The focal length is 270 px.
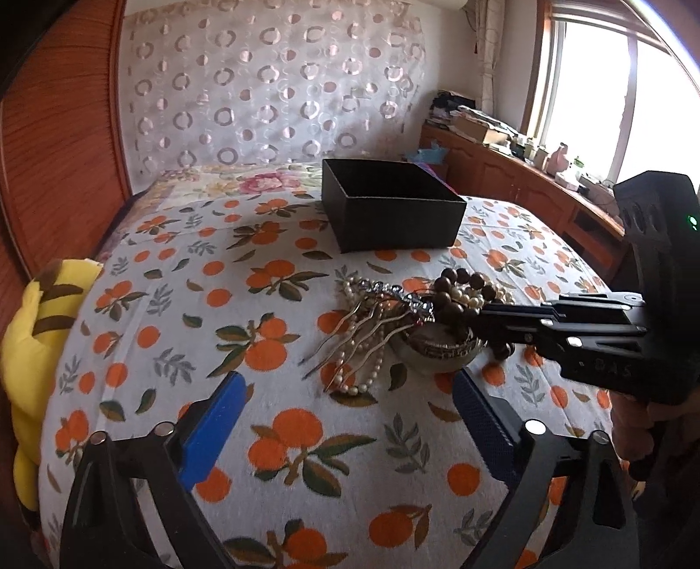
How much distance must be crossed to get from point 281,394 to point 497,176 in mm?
1743

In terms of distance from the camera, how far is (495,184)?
1400mm

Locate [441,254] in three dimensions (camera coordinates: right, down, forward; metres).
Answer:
(0.097, -0.046, 0.272)

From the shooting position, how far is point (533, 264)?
28.8 centimetres

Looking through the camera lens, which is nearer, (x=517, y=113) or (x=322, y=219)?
(x=322, y=219)

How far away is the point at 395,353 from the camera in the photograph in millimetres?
178

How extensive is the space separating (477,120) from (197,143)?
1998 mm

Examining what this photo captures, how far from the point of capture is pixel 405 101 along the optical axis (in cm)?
172.1

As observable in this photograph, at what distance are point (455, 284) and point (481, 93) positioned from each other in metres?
2.256

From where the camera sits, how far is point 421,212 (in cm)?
23.8

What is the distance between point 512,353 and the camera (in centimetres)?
17.8

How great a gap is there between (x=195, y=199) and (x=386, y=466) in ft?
3.602

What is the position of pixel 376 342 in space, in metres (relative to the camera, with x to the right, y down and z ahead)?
(0.018, 0.030, 0.181)

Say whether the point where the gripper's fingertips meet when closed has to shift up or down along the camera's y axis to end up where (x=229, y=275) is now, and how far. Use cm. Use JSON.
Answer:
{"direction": "up", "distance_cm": 5.4}

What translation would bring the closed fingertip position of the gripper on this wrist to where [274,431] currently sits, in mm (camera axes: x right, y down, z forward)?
(-41, 38, 0)

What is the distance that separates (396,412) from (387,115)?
7.384 feet

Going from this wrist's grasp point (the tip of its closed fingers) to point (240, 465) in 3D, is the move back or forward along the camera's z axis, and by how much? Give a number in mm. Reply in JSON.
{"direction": "back", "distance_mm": 18}

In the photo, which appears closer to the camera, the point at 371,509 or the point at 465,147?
the point at 371,509

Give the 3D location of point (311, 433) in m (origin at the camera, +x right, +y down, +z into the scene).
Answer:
(-0.021, 0.074, 0.132)

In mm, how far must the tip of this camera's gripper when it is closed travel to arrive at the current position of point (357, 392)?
32

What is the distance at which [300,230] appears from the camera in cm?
27.7

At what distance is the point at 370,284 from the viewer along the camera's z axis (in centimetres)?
21.5

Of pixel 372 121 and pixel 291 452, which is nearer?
pixel 291 452

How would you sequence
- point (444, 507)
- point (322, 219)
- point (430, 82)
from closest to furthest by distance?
point (444, 507) < point (322, 219) < point (430, 82)

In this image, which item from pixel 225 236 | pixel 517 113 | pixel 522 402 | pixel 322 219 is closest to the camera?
pixel 522 402

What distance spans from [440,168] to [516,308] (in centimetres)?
195.0

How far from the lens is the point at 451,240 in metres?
0.272
